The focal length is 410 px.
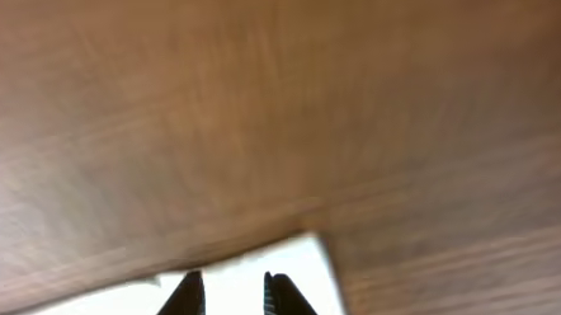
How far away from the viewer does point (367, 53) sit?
139mm

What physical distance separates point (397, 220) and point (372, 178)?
0.054ft

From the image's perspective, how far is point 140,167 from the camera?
0.142 metres

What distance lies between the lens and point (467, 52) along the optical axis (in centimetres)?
13.9

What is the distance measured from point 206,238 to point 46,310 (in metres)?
0.066

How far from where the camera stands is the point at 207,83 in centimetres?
14.0

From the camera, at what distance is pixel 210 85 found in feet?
0.459

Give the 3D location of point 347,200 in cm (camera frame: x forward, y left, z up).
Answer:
(14.3, -2.2, -1.4)

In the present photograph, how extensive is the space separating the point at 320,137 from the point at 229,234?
4.6 cm

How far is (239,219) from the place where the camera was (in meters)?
0.143

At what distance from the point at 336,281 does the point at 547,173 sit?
78mm

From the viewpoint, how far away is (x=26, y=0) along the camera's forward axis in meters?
0.137

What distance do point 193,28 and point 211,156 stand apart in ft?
0.147

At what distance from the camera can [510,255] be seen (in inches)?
5.68

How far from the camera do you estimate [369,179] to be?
14.2cm

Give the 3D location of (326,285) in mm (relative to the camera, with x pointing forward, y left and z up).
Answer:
(145, -15, -44)

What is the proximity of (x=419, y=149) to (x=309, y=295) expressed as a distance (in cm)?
6.2

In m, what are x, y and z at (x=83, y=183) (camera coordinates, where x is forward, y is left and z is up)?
(0.142, 0.071, -0.009)
